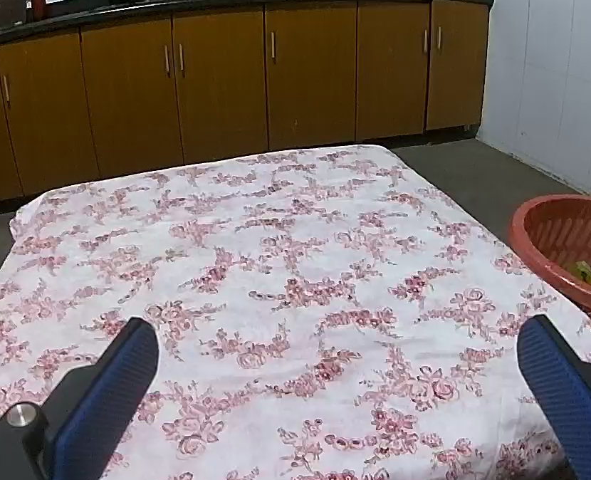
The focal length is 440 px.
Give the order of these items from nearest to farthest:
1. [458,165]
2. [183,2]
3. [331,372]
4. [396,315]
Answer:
[331,372], [396,315], [183,2], [458,165]

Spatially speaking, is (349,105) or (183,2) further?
(349,105)

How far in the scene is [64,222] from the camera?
51.8cm

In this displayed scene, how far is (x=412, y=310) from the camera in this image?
13.98 inches

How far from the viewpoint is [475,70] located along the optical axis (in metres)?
2.012

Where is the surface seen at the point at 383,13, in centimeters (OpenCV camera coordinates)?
(38.1, -101.2, 174.4)

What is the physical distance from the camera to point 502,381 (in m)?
0.275

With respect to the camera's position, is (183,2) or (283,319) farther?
(183,2)

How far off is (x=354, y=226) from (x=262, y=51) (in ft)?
4.772

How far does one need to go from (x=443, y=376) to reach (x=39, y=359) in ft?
1.047

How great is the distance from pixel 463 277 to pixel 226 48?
1.564 metres

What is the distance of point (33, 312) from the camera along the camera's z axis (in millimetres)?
361

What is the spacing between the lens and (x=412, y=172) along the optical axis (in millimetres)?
602

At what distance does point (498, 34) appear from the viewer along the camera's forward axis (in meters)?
1.854

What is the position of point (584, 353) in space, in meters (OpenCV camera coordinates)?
(0.225, 0.096, 0.283)

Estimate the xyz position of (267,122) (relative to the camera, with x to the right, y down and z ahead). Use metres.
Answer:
(-0.128, -0.509, 1.862)

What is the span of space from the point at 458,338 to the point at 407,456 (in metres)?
0.117

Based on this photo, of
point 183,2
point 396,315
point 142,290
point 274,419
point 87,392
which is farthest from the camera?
point 183,2

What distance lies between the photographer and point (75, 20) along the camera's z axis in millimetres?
1406

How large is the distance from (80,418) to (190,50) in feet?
5.804

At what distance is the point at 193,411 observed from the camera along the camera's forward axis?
0.276 m

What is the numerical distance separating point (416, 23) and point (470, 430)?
197.9cm

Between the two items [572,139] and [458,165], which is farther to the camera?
[458,165]
